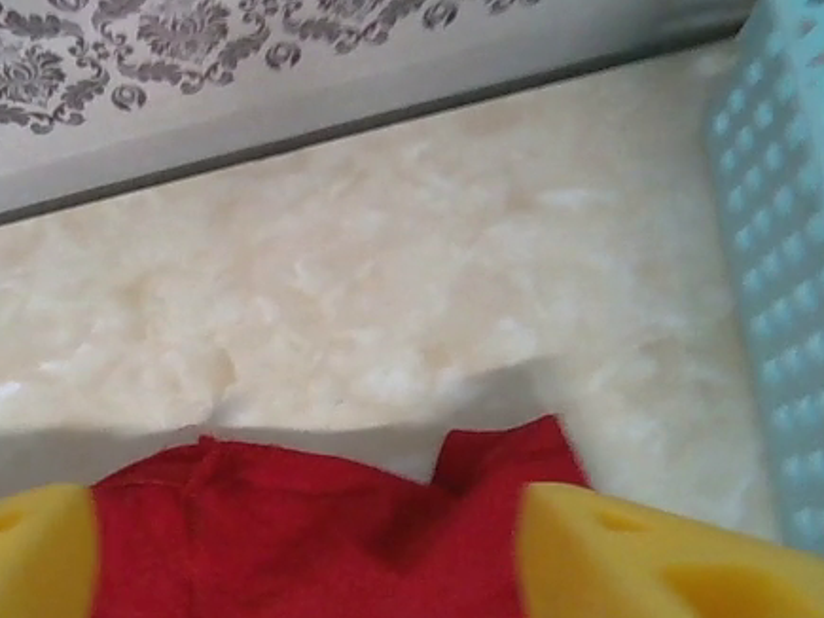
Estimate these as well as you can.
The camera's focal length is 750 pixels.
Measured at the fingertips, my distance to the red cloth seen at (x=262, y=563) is six inches.
